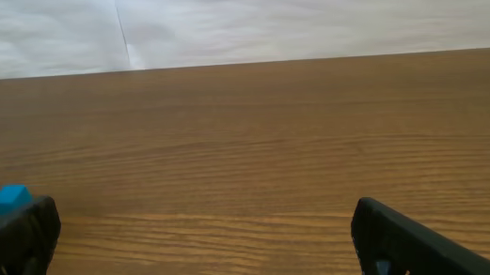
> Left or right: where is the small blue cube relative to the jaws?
Left
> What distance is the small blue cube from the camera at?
0.330 meters
